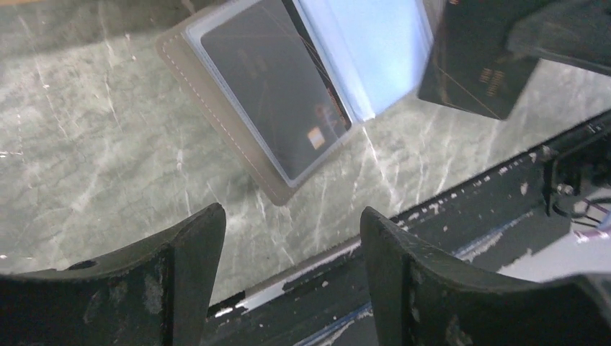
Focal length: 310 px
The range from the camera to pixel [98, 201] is 0.158 m.
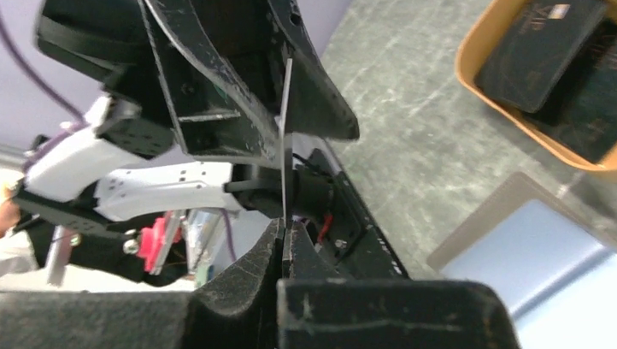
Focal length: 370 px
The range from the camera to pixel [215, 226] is 0.966 m.
